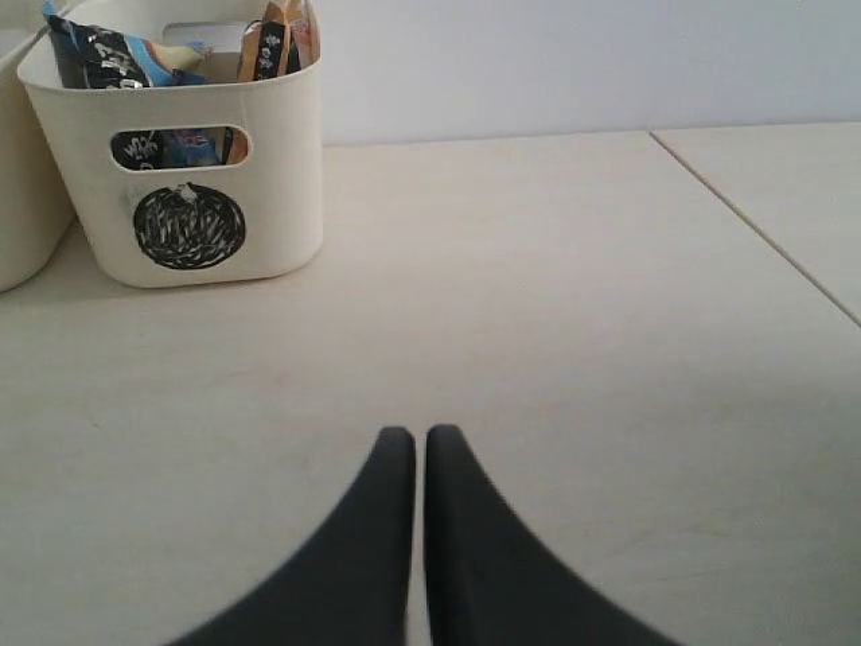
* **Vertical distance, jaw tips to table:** 17.0 cm
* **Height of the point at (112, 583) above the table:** 0.0 cm
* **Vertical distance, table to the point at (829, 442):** 0.0 cm
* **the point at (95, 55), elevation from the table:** 13.2 cm
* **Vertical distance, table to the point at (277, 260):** 1.6 cm
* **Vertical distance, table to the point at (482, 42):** 9.7 cm
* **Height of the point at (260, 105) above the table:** 13.0 cm
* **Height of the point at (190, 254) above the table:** 3.2 cm
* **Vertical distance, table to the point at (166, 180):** 8.7 cm
